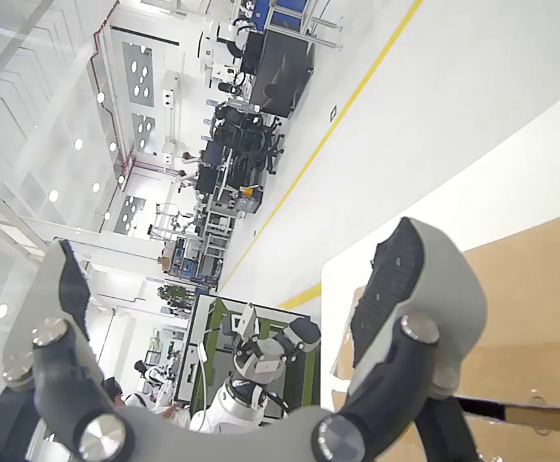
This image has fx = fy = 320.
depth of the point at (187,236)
5897 mm
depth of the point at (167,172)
6076 mm
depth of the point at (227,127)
5023 mm
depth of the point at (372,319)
90 mm
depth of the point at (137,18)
5291 mm
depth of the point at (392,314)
82 mm
